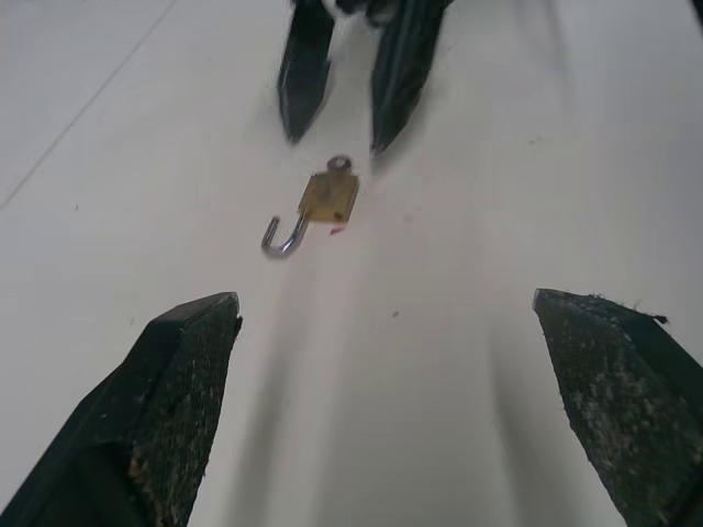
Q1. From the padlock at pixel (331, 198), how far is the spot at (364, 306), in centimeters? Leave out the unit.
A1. 5.8

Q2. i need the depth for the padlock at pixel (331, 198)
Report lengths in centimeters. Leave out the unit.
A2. 20.0

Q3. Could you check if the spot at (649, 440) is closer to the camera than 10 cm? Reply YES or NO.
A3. YES

